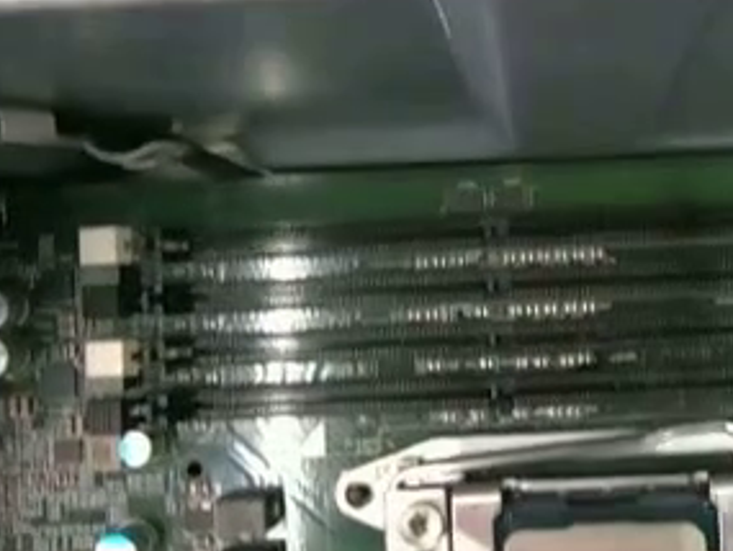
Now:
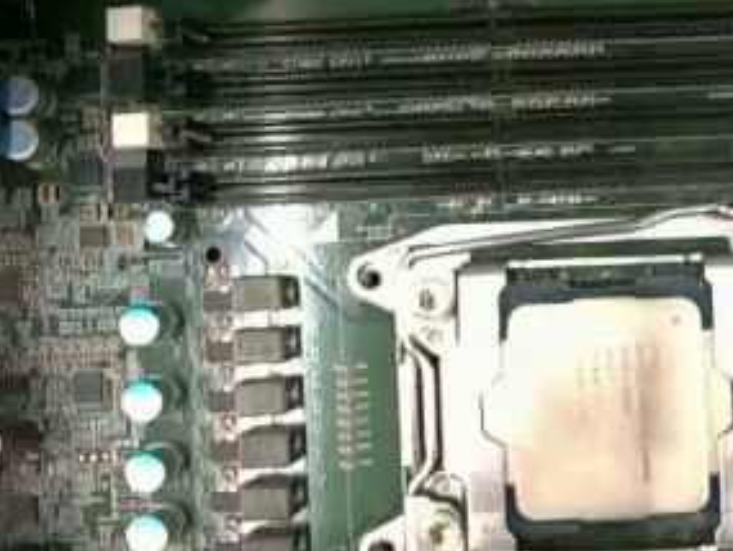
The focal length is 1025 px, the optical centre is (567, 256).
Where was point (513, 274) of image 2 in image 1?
[508, 494]
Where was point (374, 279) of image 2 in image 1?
[363, 496]
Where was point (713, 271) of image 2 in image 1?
[719, 491]
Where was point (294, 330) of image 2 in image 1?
[279, 549]
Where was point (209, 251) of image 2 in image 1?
[190, 466]
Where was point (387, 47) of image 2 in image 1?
[377, 256]
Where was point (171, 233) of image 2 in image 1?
[149, 455]
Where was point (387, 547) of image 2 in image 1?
out of view
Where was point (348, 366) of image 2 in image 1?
out of view
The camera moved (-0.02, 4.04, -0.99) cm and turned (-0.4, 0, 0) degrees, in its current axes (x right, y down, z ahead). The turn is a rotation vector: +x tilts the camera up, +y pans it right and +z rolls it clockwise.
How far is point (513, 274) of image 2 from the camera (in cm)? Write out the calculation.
In image 1: (508, 494)
Lens distortion: small
With the camera's turn undone = (508, 494) rotated by (0.4, 0, 0) degrees = (508, 486)
Shift in y = 486 − 274 = 212 px
Pixels from centre = 486 − 256 = 230 px
Depth = (focal length × move down − pixels from centre × move ahead) / shift = (1025 × 4.04 − 230 × (-0.99)) / 212 = (4141 − (-227.7)) / 212 = 4368.7 / 212 = 20.6 cm
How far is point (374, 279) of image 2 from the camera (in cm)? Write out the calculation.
In image 1: (363, 496)
Lens distortion: small
With the camera's turn undone = (363, 496) rotated by (0.4, 0, 0) degrees = (363, 488)
Shift in y = 488 − 279 = 209 px
Pixels from centre = 488 − 256 = 232 px
Depth = (focal length × move down − pixels from centre × move ahead) / shift = (1025 × 4.04 − 232 × (-0.99)) / 209 = (4141 − (-229.68)) / 209 = 4370.68 / 209 = 20.9 cm
